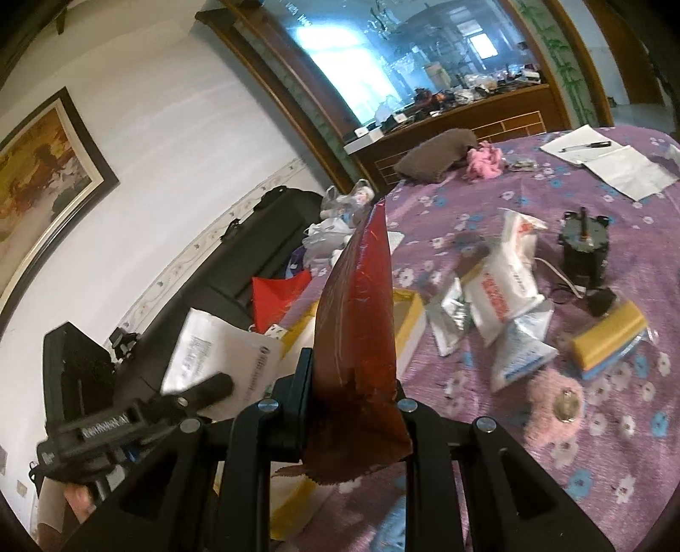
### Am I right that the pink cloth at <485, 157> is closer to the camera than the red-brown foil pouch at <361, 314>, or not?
No.

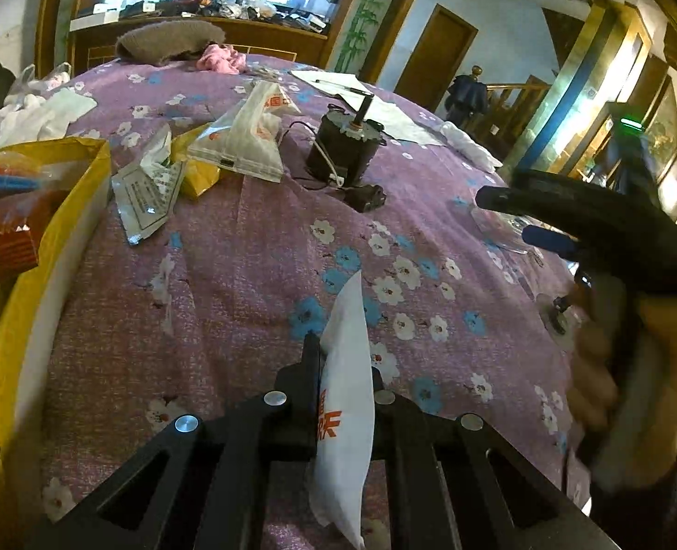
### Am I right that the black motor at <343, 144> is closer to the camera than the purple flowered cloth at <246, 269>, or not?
No.

